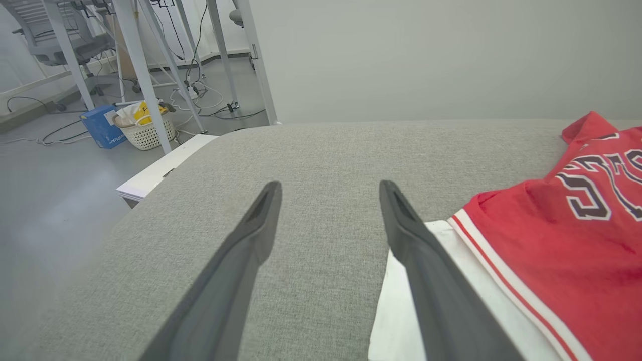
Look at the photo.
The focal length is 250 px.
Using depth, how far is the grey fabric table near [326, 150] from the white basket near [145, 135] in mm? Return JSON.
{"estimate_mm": 1256}
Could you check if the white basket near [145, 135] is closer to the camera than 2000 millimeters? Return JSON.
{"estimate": true}
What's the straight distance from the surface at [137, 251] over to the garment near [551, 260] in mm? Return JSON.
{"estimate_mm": 359}
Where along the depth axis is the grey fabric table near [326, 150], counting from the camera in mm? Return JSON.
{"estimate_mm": 337}
